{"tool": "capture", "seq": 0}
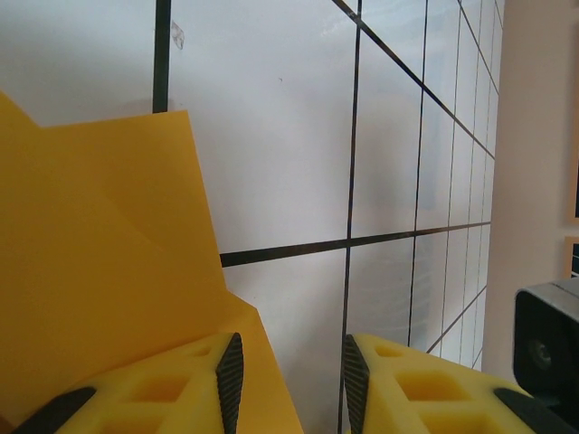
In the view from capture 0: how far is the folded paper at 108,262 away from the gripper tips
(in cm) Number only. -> 5.0
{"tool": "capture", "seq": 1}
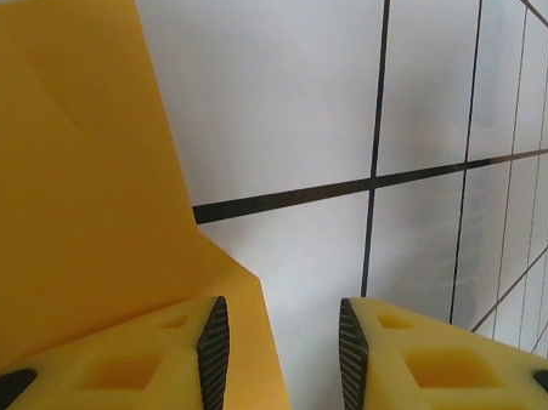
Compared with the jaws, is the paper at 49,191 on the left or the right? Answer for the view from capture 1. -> left
